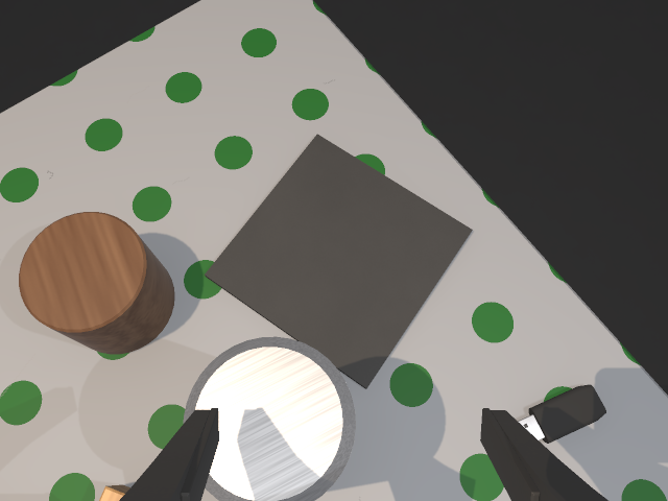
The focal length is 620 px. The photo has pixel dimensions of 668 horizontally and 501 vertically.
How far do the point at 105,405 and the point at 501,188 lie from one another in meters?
1.213

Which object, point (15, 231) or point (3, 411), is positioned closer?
point (3, 411)

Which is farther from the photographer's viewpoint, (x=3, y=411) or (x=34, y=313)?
(x=3, y=411)

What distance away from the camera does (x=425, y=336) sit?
0.330 metres

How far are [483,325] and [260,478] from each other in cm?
18.5

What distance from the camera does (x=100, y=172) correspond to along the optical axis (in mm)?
362

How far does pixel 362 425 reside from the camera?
1.033 feet

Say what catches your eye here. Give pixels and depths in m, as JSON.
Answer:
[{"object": "can", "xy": [276, 421], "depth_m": 0.186}, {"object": "tile", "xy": [339, 258], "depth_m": 0.340}, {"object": "cylinder", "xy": [96, 283], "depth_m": 0.280}, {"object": "USB stick", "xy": [564, 413], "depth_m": 0.309}]

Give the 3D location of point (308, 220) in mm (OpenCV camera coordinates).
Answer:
(-14, -17, 348)

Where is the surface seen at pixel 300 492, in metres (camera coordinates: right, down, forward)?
(-0.010, 0.070, 0.179)

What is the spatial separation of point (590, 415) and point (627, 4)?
5.176 ft

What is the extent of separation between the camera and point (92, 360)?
32.5 cm

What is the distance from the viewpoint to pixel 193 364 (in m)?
0.325

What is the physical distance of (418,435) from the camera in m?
0.313

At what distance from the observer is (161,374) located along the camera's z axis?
0.323 m

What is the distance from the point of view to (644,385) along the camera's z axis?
1.058 feet

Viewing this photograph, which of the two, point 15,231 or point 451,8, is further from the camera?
point 451,8

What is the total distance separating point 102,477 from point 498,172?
49.10 inches
